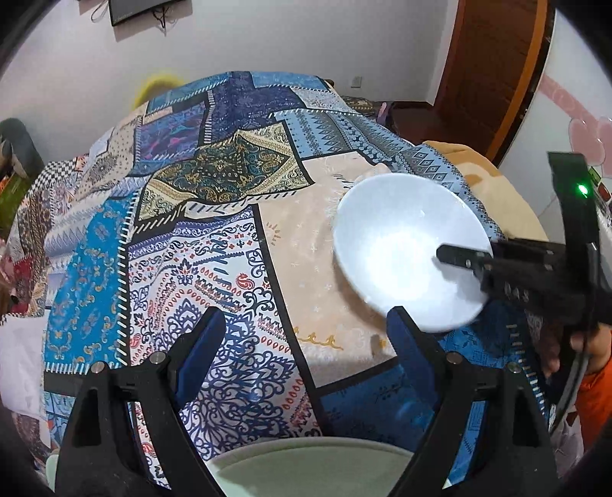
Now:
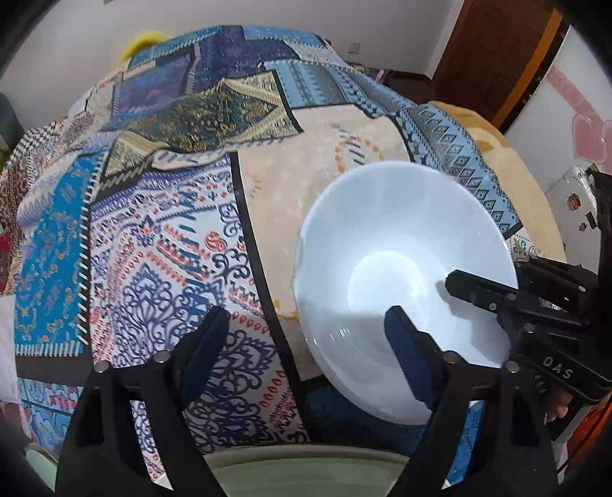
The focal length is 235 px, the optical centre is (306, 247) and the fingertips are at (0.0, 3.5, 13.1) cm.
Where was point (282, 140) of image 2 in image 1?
[295, 192]
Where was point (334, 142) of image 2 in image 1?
[339, 193]
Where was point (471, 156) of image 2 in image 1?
[459, 191]
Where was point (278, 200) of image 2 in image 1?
[295, 246]
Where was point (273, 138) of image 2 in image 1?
[287, 190]
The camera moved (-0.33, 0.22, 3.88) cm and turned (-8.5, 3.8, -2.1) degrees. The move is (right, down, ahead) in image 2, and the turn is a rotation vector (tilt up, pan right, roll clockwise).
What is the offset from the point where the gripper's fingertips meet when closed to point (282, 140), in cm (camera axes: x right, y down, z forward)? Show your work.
In image 1: (295, 192)
Lens distortion: too large to triangulate
Estimated depth ≈ 19.4 cm
Right of the camera ≈ -2.2 cm
Down from the camera ≈ -9.5 cm
Offset = (right, down, depth) - fingertips = (-2.2, -9.5, 19.4) - (0.0, 3.5, 13.1) = (-2.2, -13.0, 6.3) cm
If I closed now, would that point be between the fingertips? no
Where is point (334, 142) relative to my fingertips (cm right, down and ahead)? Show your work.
In image 1: (339, 193)
Lens distortion: too large to triangulate
Estimated depth ≈ 18.6 cm
Right of the camera ≈ 2.4 cm
Down from the camera ≈ -8.9 cm
Offset = (right, down, depth) - fingertips = (2.4, -8.9, 18.6) - (0.0, 3.5, 13.1) = (2.4, -12.4, 5.5) cm
If I closed now, would that point be between the fingertips? no
